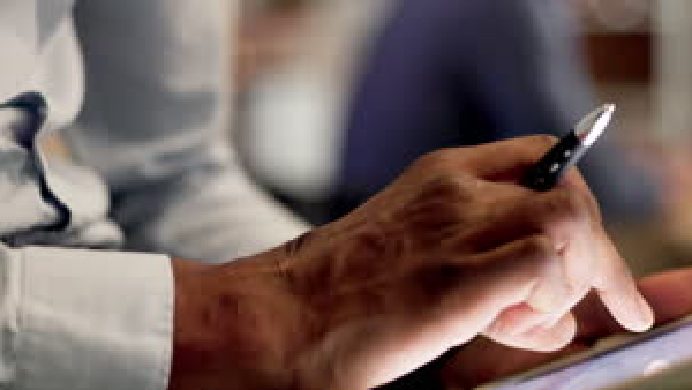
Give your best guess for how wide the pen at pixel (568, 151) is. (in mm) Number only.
12
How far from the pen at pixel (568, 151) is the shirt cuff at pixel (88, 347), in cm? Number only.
23.4
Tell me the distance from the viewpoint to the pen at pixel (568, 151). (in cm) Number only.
88.1
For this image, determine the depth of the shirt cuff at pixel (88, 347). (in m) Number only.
0.853
